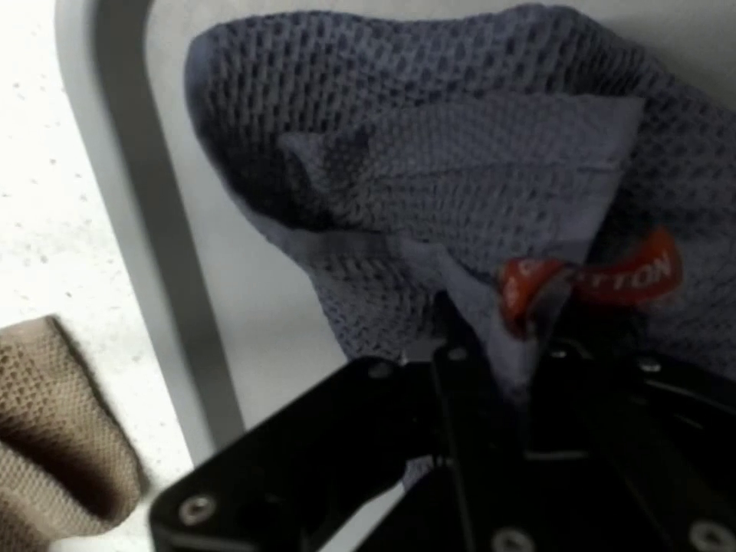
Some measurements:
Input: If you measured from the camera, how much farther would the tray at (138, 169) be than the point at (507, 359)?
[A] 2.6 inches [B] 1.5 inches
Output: A
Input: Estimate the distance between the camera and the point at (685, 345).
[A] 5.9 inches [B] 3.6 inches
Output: A
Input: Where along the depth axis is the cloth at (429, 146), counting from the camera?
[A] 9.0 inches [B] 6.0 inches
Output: B
